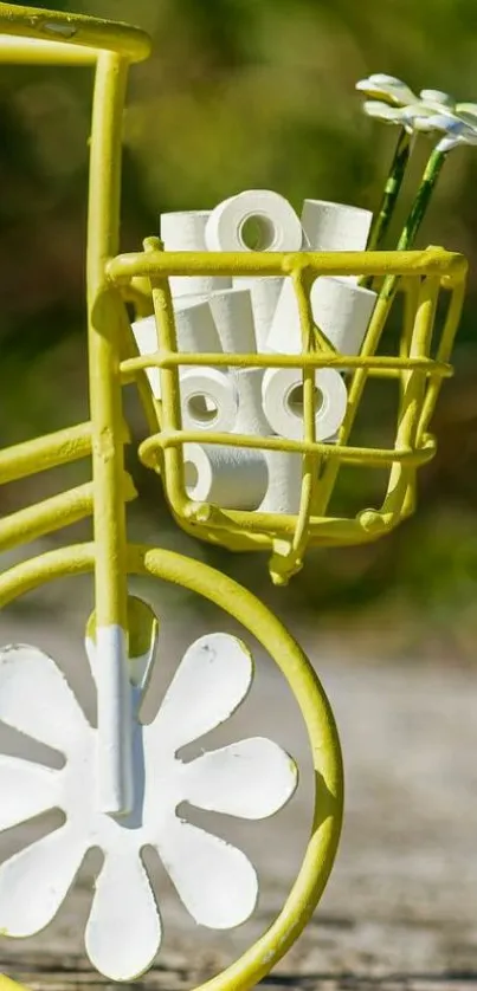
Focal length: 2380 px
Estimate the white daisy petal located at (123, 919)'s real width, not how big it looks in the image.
about 1 centimetre
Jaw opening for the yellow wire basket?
about 5 centimetres
